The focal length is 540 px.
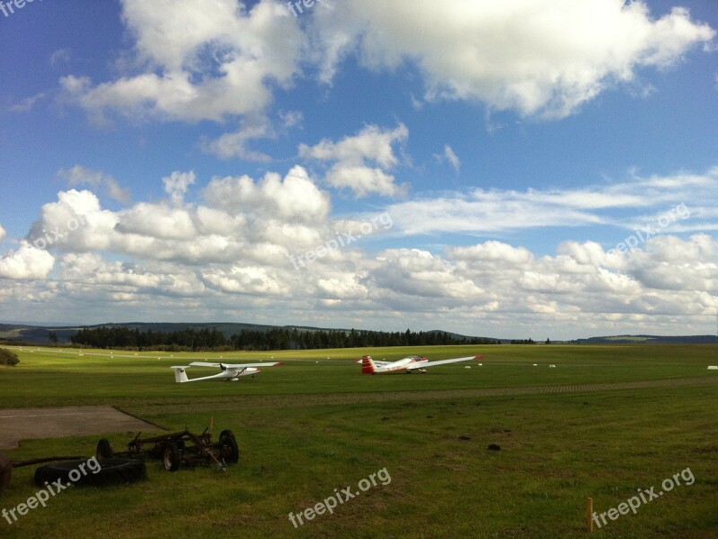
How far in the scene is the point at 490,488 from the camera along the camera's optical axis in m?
13.9

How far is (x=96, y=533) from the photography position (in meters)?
11.0

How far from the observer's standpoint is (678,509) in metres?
11.8

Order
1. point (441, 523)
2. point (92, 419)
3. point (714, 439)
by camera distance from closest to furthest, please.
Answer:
point (441, 523), point (714, 439), point (92, 419)

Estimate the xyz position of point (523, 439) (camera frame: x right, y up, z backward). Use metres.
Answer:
(6.15, -6.35, -20.00)

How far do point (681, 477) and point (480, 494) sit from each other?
561 cm

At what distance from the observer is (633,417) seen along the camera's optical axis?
24217mm

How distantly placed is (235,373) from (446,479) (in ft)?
133

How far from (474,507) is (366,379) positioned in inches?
1582

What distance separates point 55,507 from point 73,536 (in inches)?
85.6

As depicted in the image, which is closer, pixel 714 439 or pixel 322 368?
pixel 714 439

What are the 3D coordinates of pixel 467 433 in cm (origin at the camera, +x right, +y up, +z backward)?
(434, -658, -2154)

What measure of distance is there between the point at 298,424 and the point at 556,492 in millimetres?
13630

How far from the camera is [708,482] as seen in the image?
1371 centimetres

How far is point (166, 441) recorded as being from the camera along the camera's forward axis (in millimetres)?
16812

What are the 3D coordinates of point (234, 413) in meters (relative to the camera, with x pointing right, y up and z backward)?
(-6.57, -7.63, -28.39)

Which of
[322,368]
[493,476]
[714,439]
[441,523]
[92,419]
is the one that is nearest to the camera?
[441,523]

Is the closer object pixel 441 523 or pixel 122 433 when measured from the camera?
pixel 441 523

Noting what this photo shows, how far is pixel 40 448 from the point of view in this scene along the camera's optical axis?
19.4 m

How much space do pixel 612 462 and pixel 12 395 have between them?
4017cm

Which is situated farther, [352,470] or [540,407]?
[540,407]

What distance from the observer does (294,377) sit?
55.1 m

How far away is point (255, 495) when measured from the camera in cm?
1359
